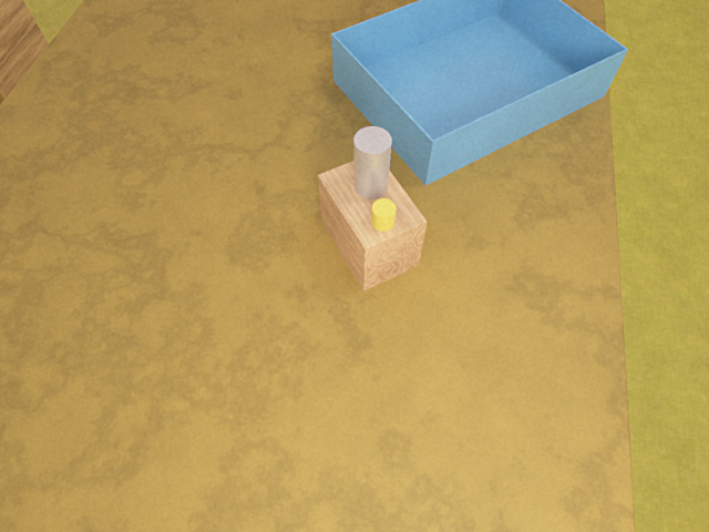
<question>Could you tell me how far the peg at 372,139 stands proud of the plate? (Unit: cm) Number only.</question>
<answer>6</answer>
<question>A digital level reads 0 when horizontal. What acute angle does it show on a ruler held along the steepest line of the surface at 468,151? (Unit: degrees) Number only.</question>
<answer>90</answer>
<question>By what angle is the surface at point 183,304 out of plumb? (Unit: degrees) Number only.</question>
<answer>90</answer>
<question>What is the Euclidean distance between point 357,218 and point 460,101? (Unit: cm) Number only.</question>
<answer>28</answer>
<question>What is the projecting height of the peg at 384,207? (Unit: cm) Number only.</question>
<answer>2</answer>
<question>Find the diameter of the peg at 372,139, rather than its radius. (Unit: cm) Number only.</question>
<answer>3</answer>
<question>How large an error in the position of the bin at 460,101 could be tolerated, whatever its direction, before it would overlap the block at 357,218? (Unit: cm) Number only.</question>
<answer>6</answer>
